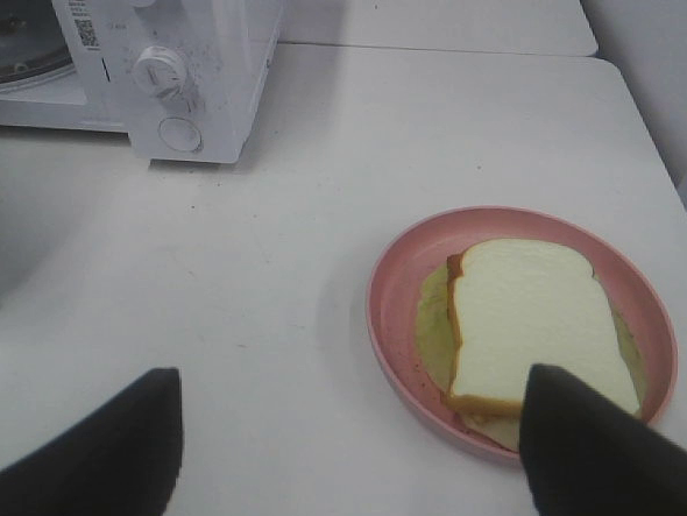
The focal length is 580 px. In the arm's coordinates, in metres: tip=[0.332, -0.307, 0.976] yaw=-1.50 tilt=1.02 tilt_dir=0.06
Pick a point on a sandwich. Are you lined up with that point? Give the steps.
Sandwich: pixel (528, 332)
Where the gripper would land, going straight down: below the image
Error right in the image: about 0.121 m
Error up in the image: about 0.137 m
Image right, in the arm's axes = (cos(yaw), sin(yaw)) = (cos(-1.50), sin(-1.50)) = (0.071, -0.997)
Image up, in the arm's axes = (-sin(yaw), cos(yaw)) = (0.997, 0.071)
Move = error right * image right + error up * image up = 0.121 * (0.071, -0.997) + 0.137 * (0.997, 0.071) = (0.145, -0.111) m
New position = tip + move = (0.332, -0.307) + (0.145, -0.111) = (0.477, -0.418) m
Length of the move = sqrt(0.145^2 + (-0.111)^2) = 0.183 m
Lined up (within 0.02 m)? 0.183 >= 0.02, so no
